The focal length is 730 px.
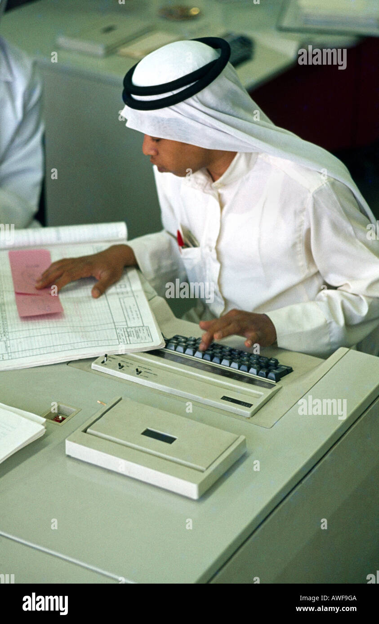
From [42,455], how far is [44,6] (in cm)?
260

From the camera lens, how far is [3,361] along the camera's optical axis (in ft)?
4.29

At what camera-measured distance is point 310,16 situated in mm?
3047

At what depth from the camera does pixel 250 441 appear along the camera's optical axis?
111cm

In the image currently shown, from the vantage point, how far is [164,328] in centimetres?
148

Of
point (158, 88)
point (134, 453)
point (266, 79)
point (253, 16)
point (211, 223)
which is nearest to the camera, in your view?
point (134, 453)

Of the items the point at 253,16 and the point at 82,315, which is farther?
the point at 253,16

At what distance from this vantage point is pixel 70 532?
3.11ft

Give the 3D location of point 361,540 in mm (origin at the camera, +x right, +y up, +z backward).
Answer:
(308, -408, -1309)

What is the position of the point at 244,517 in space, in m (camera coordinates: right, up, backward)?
(0.07, -0.27, -0.96)

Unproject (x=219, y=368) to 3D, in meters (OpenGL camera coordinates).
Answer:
(0.05, -0.10, -1.30)

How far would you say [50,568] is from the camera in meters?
0.90

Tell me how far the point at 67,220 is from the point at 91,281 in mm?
1337

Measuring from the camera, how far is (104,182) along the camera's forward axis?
272cm

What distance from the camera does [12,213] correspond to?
2.31 m

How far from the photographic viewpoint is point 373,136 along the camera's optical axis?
371 centimetres

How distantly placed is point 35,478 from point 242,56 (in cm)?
208

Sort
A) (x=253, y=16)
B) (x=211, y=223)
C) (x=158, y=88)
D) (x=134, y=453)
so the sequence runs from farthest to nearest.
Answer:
1. (x=253, y=16)
2. (x=211, y=223)
3. (x=158, y=88)
4. (x=134, y=453)

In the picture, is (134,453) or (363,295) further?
(363,295)

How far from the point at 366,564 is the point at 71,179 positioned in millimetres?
1891

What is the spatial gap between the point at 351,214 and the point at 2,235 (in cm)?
79

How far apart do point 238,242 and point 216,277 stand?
4.6 inches

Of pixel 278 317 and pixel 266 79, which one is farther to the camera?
pixel 266 79
